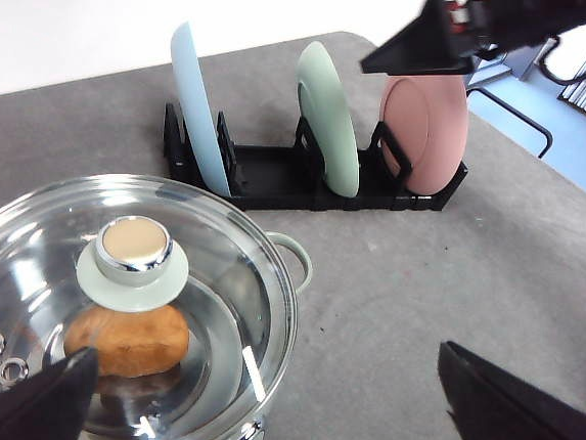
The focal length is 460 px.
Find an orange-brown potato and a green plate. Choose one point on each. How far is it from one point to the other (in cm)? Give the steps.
Orange-brown potato: pixel (130, 343), depth ≈ 35.4 cm
Green plate: pixel (328, 117), depth ≈ 53.5 cm
Difference across the image ≈ 28.0 cm
Depth difference = 53.5 − 35.4 = 18.1 cm
Total distance = √(difference across the image² + depth difference²) = √(28.0² + 18.1²) = 33.3 cm
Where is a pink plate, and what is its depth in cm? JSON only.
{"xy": [424, 134], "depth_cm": 58.7}
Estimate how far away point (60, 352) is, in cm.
39.7
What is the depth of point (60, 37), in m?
0.664
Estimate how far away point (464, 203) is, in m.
0.738
